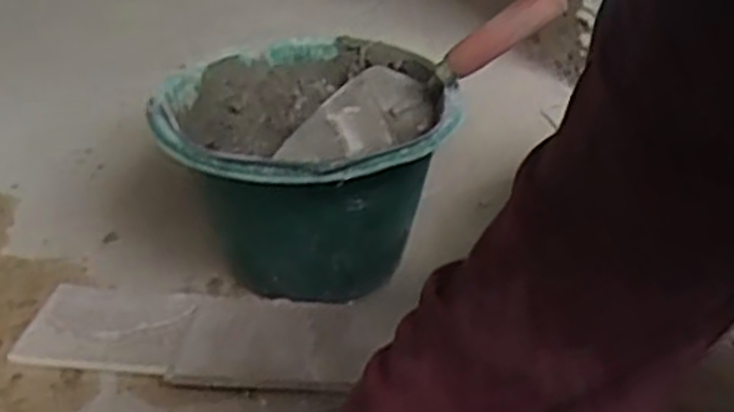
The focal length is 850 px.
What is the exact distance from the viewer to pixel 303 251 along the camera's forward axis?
720mm

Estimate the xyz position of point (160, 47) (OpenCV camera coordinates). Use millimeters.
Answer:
(-332, -255, 1405)

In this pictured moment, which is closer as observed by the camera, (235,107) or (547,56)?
(235,107)

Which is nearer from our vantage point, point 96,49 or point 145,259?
point 145,259

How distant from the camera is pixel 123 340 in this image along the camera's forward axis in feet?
2.389

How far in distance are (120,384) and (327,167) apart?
0.241 metres

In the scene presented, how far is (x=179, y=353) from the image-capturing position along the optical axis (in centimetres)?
70.6

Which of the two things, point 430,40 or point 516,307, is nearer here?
point 516,307

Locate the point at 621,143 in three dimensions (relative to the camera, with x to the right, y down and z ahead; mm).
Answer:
(79, -19, 262)

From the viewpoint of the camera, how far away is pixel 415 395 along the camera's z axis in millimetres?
285

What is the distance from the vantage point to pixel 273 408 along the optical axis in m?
0.665

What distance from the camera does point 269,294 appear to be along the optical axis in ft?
2.538

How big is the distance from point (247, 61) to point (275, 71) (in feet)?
0.100

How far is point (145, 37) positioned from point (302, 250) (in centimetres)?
80.8

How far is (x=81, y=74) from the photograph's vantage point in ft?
4.273

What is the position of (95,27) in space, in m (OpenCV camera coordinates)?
(-0.420, -0.277, 1.359)

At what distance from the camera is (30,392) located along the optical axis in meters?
0.688

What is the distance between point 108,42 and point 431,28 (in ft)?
2.138

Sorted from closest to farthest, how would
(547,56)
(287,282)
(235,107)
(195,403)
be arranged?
(195,403) → (287,282) → (235,107) → (547,56)

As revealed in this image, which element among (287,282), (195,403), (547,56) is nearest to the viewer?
(195,403)

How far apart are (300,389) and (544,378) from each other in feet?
1.374

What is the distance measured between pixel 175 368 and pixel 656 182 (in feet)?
1.705

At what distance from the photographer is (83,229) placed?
87.2 cm
